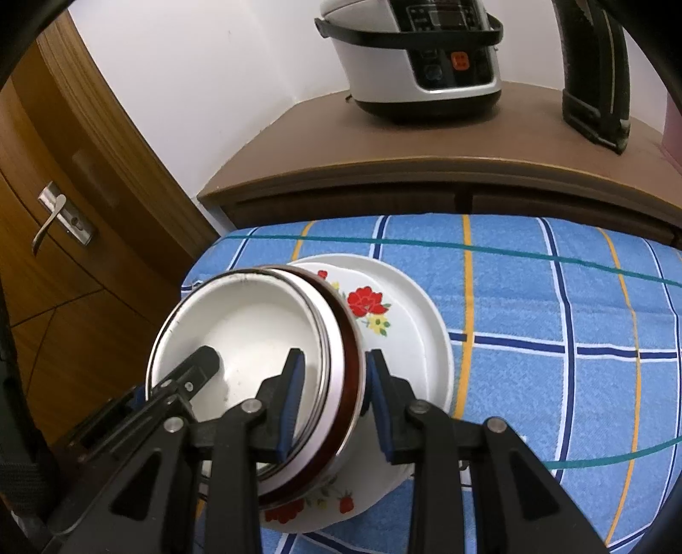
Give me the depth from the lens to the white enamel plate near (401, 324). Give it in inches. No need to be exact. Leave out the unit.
6
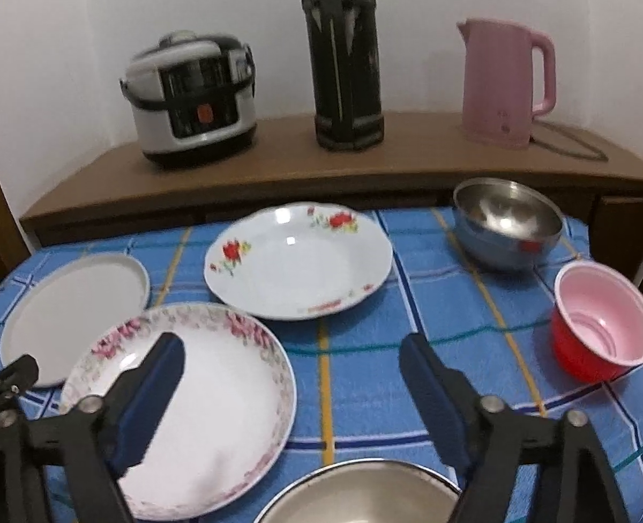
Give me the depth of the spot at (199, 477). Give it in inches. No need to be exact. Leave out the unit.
6
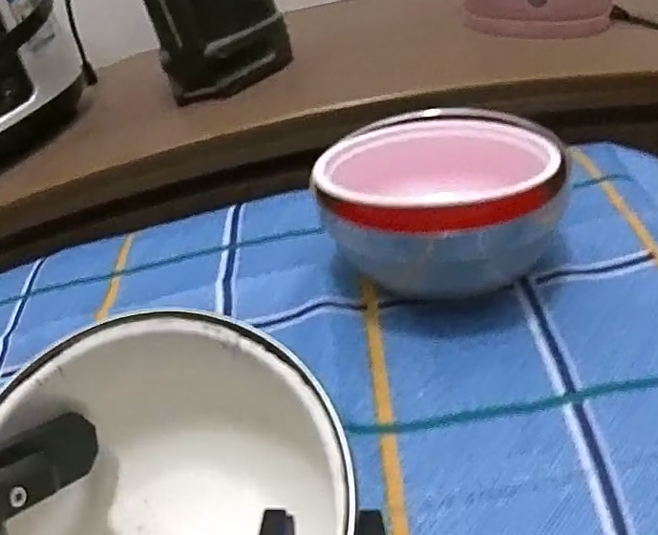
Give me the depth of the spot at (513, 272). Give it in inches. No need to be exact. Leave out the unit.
10
